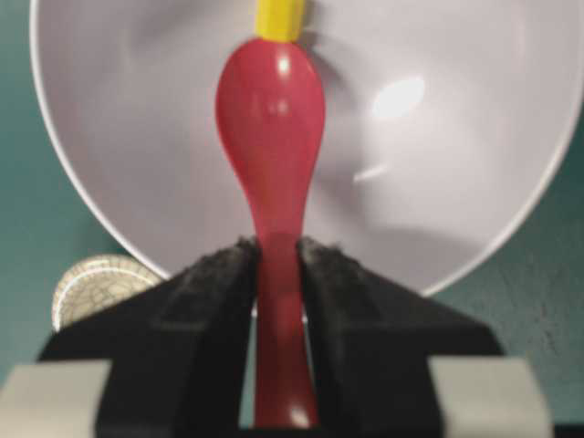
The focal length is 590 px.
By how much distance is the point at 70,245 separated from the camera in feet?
0.896

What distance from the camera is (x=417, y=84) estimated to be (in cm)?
21.1

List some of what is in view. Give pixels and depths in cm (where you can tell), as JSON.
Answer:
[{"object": "yellow hexagonal prism block", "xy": [279, 18], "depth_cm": 19.1}, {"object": "bowl", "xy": [474, 182], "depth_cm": 18.9}, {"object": "spoon", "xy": [271, 137]}]

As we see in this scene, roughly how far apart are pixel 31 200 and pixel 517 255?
21.4 centimetres

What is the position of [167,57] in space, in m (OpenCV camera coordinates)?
(-0.043, -0.061, 0.211)

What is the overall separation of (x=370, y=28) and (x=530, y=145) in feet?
0.241

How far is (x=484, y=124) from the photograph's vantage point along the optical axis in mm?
191

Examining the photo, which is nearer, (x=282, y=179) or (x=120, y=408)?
(x=120, y=408)

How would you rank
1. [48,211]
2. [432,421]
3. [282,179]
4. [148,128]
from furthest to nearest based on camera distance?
[48,211]
[148,128]
[282,179]
[432,421]

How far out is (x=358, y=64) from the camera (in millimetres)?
216

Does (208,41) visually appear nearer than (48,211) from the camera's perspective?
Yes

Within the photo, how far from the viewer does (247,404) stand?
292mm

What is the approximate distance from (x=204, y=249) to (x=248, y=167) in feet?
0.120

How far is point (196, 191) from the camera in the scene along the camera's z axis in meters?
0.209

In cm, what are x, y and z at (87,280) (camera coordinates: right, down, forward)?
(-8.4, 2.2, 24.6)

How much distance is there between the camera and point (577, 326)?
0.252 meters

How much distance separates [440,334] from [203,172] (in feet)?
0.467

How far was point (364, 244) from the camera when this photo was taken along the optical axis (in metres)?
0.203
